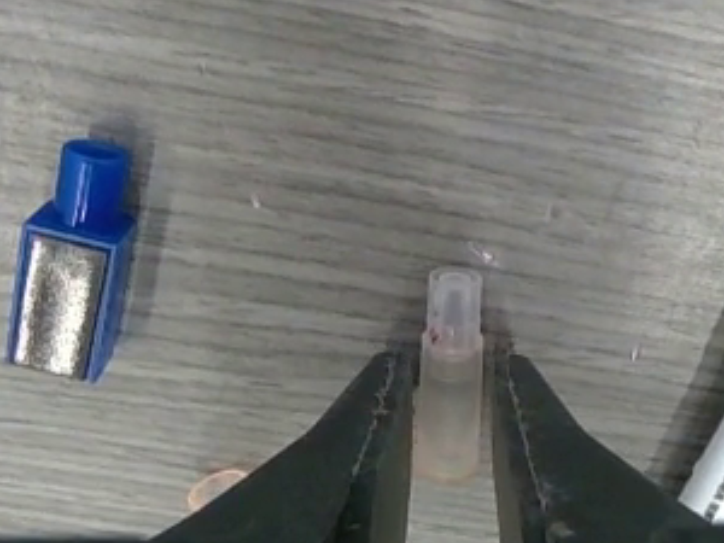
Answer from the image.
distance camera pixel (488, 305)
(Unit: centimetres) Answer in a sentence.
Relative to the camera, pixel (488, 305) sits at a depth of 14.7 centimetres.
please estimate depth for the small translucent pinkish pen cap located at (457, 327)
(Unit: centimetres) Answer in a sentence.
The small translucent pinkish pen cap located at (457, 327) has a depth from the camera of 14.3 centimetres.
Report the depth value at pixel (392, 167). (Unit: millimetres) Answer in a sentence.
From where the picture was taken, pixel (392, 167) is about 140 millimetres away.
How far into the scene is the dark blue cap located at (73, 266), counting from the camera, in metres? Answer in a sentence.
From where the picture was taken, the dark blue cap located at (73, 266) is about 0.137 metres away.
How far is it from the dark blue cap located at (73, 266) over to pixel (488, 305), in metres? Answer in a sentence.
In the real scene, the dark blue cap located at (73, 266) and pixel (488, 305) are separated by 0.061 metres, point to point.
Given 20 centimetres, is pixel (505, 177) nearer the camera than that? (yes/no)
Yes
